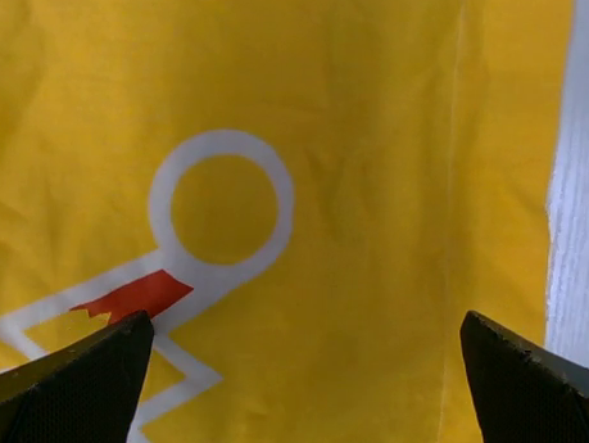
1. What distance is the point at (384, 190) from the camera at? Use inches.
I'd estimate 6.2 inches.
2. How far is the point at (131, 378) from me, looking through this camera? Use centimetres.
Looks like 13.4 centimetres.
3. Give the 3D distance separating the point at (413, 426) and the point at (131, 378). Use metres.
approx 0.098 metres
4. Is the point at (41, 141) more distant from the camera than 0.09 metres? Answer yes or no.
Yes.
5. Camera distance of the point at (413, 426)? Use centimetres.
About 17.2 centimetres from the camera.
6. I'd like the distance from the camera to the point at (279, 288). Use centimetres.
I'd say 15.9 centimetres.
